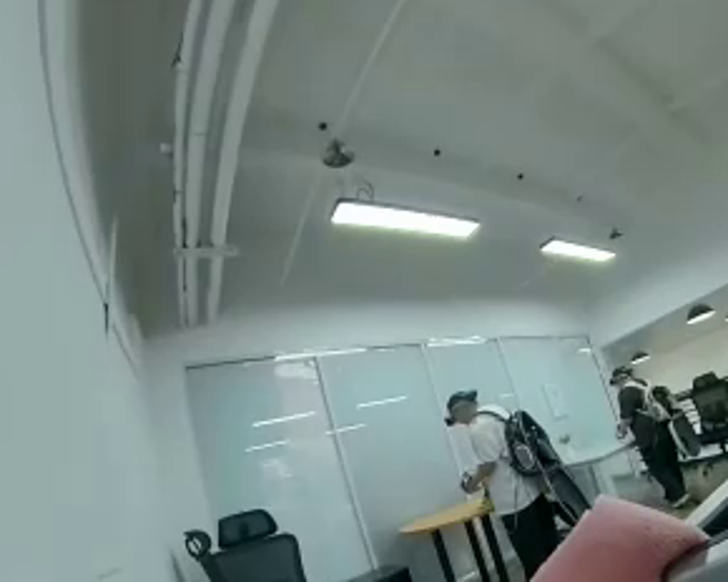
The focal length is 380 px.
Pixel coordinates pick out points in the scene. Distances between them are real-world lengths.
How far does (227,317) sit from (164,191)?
3.475 feet

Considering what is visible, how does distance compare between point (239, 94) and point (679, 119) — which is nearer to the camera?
point (239, 94)

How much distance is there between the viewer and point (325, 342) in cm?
340.8

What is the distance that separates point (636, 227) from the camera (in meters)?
4.71

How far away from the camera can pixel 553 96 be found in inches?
119.98

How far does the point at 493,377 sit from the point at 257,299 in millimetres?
2501

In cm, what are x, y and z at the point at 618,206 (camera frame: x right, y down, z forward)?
(314.4, -128.6, 435.6)

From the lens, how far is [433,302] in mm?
4095

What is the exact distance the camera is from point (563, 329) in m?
4.80

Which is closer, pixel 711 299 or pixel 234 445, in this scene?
pixel 234 445

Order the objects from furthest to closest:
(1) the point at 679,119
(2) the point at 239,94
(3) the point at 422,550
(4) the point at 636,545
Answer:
(1) the point at 679,119 > (3) the point at 422,550 > (2) the point at 239,94 > (4) the point at 636,545

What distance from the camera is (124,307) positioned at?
219.2 centimetres

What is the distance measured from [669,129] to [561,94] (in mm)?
1486

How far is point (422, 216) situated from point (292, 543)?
2305mm

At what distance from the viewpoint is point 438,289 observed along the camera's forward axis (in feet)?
13.80

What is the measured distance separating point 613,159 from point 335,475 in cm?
425.1

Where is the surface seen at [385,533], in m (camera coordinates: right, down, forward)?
(0.097, 1.939, 2.668)

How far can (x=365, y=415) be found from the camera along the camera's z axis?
318.3cm

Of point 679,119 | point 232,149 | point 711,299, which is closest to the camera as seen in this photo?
point 232,149

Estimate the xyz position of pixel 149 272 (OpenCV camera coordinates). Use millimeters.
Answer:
(-1738, -224, 3145)

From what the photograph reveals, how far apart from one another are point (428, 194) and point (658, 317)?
352.9 cm

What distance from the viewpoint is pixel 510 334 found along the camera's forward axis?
4.32 meters

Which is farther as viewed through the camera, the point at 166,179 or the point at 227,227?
the point at 227,227
